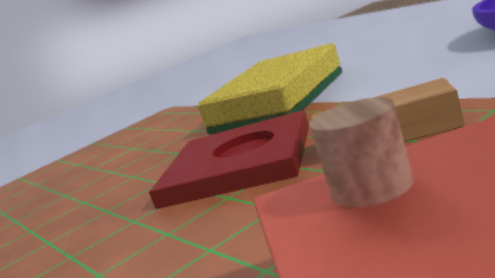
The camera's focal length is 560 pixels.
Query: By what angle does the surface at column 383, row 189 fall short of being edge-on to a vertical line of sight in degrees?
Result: 0
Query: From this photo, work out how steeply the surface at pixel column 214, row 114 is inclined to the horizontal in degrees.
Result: 90
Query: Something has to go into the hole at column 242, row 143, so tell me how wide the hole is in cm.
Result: 4
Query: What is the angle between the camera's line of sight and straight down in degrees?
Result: 74
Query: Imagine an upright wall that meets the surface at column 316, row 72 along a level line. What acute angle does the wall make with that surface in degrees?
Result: 1
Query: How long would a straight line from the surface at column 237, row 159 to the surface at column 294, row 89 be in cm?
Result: 11
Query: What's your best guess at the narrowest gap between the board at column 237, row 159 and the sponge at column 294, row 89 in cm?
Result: 2
